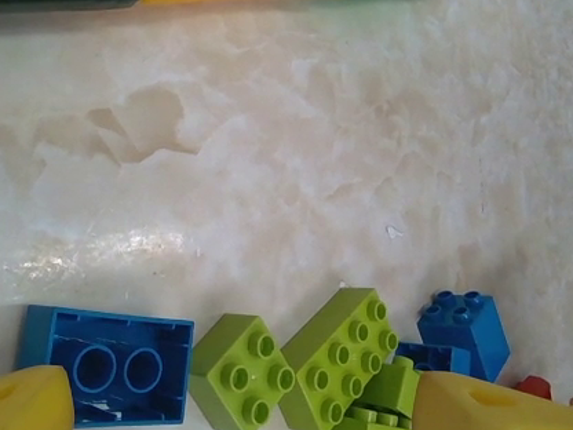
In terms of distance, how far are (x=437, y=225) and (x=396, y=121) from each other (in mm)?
70

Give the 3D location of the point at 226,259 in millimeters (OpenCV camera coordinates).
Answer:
(-24, 18, 217)

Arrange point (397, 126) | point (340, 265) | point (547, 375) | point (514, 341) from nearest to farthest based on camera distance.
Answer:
point (340, 265) → point (397, 126) → point (514, 341) → point (547, 375)

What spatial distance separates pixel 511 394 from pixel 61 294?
133 mm

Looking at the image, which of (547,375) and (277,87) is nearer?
(277,87)

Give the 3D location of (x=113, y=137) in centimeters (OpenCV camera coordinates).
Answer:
(-6.0, -2.7, 18.4)

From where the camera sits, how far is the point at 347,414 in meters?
0.236

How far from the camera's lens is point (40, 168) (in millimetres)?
164

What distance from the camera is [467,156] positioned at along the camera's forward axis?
37.9cm

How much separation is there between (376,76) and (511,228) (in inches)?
7.26

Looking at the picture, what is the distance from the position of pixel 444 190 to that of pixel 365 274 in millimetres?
100

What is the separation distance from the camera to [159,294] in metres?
0.193

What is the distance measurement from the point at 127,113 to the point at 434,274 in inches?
8.47

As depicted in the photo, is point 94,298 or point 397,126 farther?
point 397,126

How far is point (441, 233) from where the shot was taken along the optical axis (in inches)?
13.51

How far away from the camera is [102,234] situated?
178mm

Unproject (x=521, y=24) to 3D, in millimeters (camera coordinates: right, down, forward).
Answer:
(202, -165, 478)

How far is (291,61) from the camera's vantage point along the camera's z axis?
0.840 feet

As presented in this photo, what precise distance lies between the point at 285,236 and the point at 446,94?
0.609ft

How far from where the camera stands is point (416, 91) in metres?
0.337

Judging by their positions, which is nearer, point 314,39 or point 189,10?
point 189,10

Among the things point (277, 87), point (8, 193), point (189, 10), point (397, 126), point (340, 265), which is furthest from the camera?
point (397, 126)

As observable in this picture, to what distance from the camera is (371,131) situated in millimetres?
298
